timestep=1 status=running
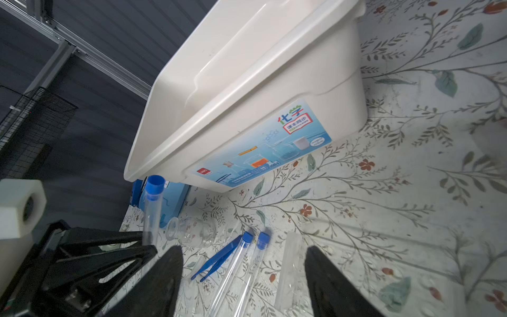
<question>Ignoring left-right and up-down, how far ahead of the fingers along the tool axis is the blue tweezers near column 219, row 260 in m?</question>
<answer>About 0.130 metres</answer>
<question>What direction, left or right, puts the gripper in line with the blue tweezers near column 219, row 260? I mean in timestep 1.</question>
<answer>Left</answer>
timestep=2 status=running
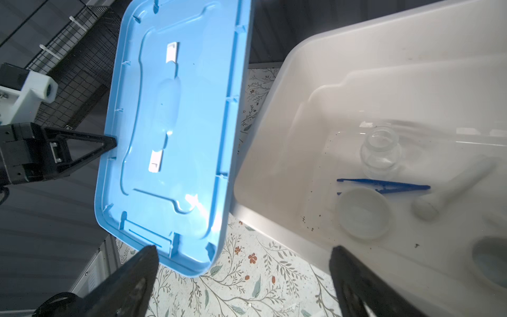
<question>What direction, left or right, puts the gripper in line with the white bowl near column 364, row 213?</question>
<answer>Right</answer>
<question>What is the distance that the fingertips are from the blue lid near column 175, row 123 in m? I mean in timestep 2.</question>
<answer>About 0.165 metres</answer>
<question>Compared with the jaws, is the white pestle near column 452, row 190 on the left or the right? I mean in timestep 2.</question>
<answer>Right</answer>
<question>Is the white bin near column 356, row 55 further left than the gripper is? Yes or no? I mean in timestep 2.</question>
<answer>No</answer>
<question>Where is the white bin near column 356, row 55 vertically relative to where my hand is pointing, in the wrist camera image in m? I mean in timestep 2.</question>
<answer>Up 0.091 metres</answer>
